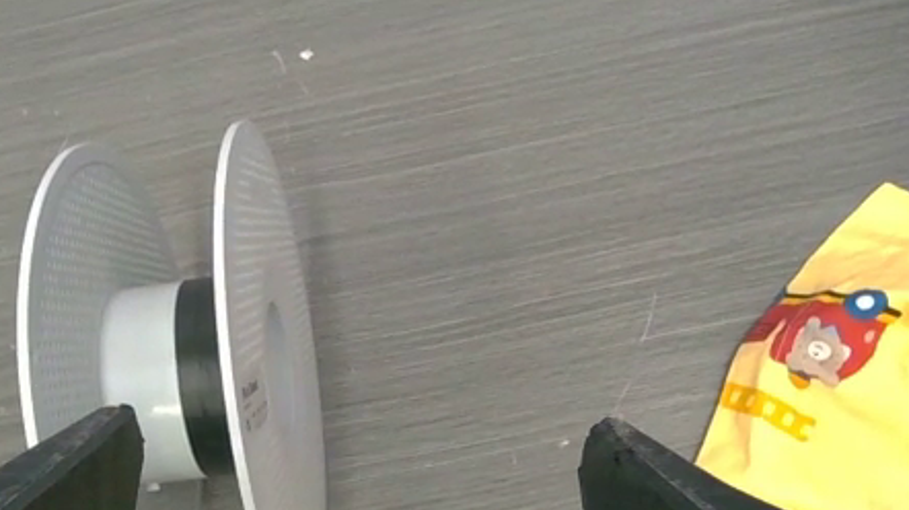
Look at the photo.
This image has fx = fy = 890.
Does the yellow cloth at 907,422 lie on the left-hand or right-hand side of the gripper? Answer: Right
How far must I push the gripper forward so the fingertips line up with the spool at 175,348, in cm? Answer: 11.9 cm
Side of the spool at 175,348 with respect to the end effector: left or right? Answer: Left
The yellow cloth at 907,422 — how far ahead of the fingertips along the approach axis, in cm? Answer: 14.3 cm
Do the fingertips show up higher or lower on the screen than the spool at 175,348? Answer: Lower
